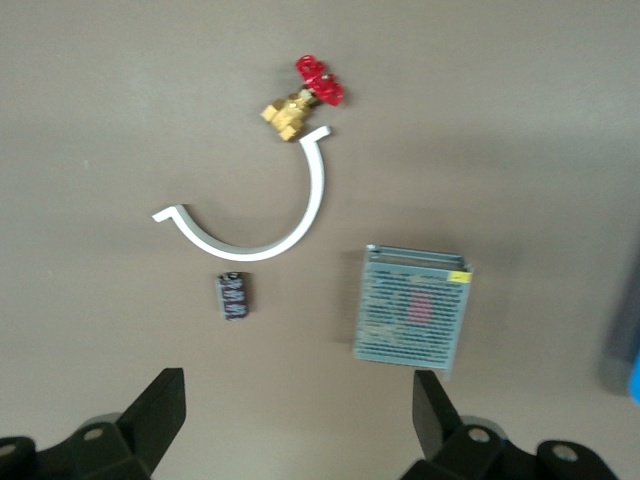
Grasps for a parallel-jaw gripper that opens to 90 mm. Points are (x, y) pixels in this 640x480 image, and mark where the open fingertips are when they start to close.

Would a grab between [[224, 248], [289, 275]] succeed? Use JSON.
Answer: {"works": false, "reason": "misses"}

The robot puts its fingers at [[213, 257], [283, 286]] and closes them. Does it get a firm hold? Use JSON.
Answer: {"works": false, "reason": "slips"}

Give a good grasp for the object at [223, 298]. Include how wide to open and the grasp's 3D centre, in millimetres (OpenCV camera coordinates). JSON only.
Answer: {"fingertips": [[216, 293], [257, 292]], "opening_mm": 47, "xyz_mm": [-96, 54, 431]}

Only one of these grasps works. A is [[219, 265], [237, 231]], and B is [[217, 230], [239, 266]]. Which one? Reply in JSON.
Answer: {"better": "A", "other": "slips"}

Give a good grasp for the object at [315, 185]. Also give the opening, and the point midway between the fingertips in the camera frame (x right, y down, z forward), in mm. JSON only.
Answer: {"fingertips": [[273, 231], [286, 256]], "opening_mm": 31, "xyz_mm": [-46, 0, 411]}

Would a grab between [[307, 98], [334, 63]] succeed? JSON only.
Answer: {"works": true}

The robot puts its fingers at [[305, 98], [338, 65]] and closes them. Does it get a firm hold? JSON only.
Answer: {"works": true}

